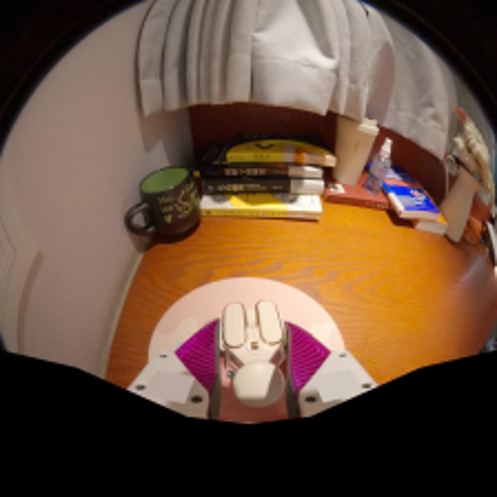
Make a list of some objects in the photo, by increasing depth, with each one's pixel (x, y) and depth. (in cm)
pink round mat: [207, 302]; 23.2 cm
black mug: [169, 203]; 24.7 cm
white paper cup: [353, 143]; 29.1 cm
clear spray bottle: [380, 165]; 29.7 cm
book: [296, 151]; 32.0 cm
book: [265, 205]; 32.3 cm
book: [209, 185]; 33.4 cm
book: [333, 191]; 35.3 cm

